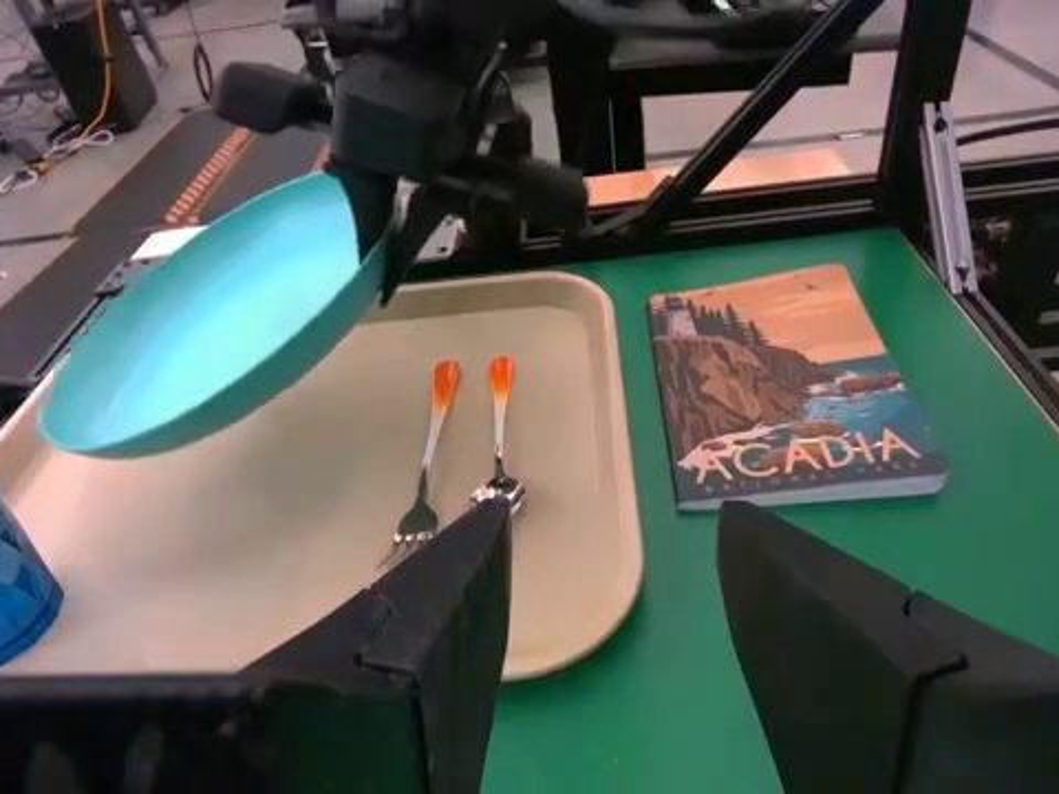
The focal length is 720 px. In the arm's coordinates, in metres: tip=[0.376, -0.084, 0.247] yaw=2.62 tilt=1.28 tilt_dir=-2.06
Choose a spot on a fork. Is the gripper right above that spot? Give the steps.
Fork: at (424, 475)
Going straight down, the gripper lands: below the picture
Offset right in the picture ≈ -0.113 m
Offset up in the picture ≈ 0.264 m
Picture right, in the arm's axes = (cos(yaw), sin(yaw)) = (cos(2.62), sin(2.62)) = (-0.867, 0.498)
Picture up, in the arm's axes = (-sin(yaw), cos(yaw)) = (-0.498, -0.867)
Move = offset right · picture right + offset up · picture up = -0.113 · (-0.867, 0.498) + 0.264 · (-0.498, -0.867) = (-0.034, -0.285) m
Goal = tip + move = (0.376, -0.084) + (-0.034, -0.285) = (0.342, -0.369) m
Distance to move = √((-0.034)² + (-0.285)²) = 0.287 m
Lined up (within 0.02 m)? 0.287 ≥ 0.02, so no
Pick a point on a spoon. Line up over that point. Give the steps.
Spoon: at (499, 442)
Going straight down, the gripper lands: below the picture
Offset right in the picture ≈ -0.067 m
Offset up in the picture ≈ 0.287 m
Picture right, in the arm's axes = (cos(yaw), sin(yaw)) = (cos(2.62), sin(2.62)) = (-0.867, 0.498)
Picture up, in the arm's axes = (-sin(yaw), cos(yaw)) = (-0.498, -0.867)
Move = offset right · picture right + offset up · picture up = -0.067 · (-0.867, 0.498) + 0.287 · (-0.498, -0.867) = (-0.085, -0.282) m
Goal = tip + move = (0.376, -0.084) + (-0.085, -0.282) = (0.291, -0.366) m
Distance to move = √((-0.085)² + (-0.282)²) = 0.295 m
Lined up to begin with (within 0.02 m)? 0.295 ≥ 0.02, so no
